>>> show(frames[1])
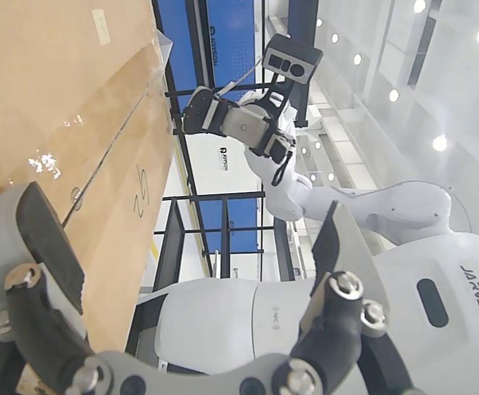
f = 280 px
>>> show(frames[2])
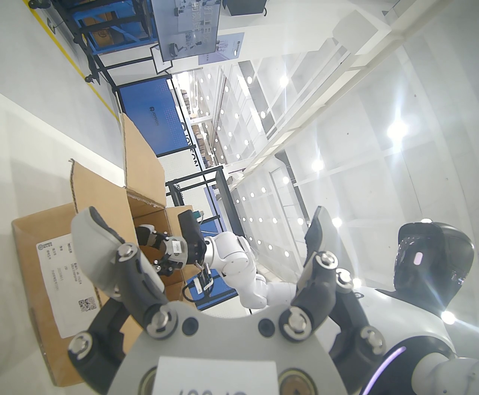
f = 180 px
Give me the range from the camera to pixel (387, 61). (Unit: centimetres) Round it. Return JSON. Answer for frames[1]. {"estimate_cm": 490}
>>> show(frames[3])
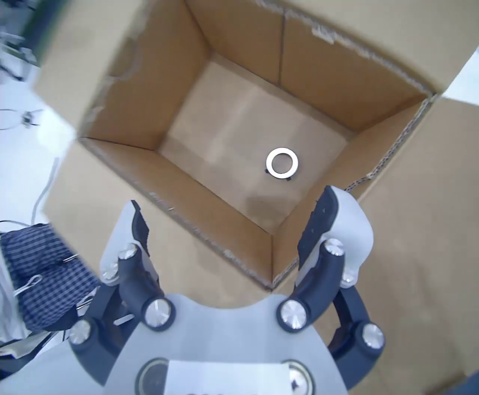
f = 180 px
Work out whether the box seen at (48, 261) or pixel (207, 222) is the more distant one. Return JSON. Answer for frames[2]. {"estimate": "pixel (207, 222)"}
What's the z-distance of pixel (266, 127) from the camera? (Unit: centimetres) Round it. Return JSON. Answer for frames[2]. {"estimate_cm": 583}
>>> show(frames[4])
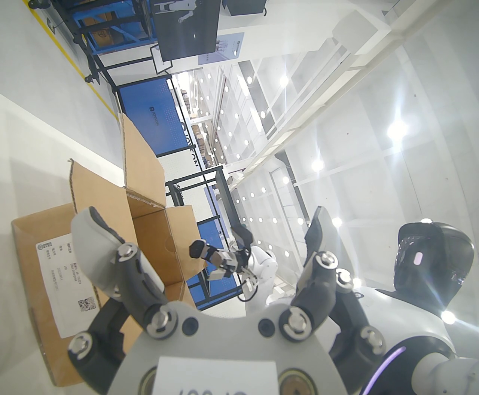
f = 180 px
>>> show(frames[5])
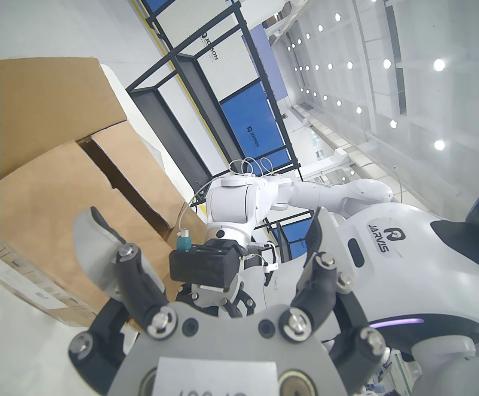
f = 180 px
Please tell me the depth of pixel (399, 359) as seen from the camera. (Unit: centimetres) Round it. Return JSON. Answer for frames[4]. {"estimate_cm": 31}
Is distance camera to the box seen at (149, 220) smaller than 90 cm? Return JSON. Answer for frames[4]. {"estimate": true}
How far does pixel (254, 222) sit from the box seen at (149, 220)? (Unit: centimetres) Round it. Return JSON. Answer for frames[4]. {"estimate_cm": 700}
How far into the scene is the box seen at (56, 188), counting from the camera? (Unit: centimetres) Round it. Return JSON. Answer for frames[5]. {"estimate_cm": 22}
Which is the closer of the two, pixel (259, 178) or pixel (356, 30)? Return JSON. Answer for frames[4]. {"estimate": "pixel (356, 30)"}
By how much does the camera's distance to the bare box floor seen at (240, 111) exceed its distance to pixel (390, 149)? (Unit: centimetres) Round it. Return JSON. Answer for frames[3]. {"estimate_cm": 18}
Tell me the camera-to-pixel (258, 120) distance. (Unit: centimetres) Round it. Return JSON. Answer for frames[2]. {"estimate_cm": 583}
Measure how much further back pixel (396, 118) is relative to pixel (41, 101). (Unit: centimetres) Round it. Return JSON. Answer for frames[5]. {"estimate_cm": 414}
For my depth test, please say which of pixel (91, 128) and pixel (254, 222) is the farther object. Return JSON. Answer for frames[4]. {"estimate": "pixel (254, 222)"}
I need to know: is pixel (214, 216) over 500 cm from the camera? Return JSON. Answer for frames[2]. {"estimate": false}
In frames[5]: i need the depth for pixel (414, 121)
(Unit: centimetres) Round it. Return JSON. {"estimate_cm": 398}
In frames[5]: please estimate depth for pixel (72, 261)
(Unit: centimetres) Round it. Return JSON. {"estimate_cm": 21}
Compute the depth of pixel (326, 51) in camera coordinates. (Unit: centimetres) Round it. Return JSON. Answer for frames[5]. {"estimate_cm": 492}
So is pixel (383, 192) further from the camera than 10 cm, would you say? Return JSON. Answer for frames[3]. {"estimate": true}
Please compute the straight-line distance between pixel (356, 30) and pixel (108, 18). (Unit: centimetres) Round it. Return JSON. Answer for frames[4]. {"estimate_cm": 400}
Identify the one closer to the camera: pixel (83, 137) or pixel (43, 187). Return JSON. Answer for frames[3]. {"estimate": "pixel (83, 137)"}
